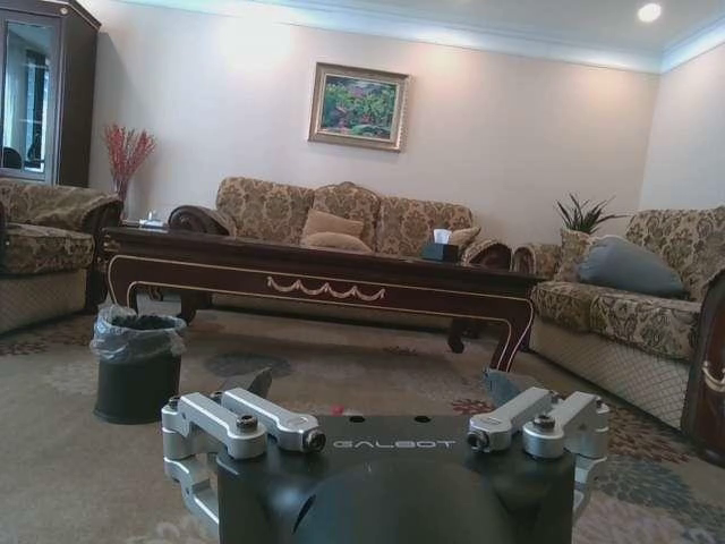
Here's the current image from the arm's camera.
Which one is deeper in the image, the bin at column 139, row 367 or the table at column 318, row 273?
The table is more distant.
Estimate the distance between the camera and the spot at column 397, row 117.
Its depth is about 12.4 ft.
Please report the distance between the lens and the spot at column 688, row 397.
It's about 4.7 ft away.
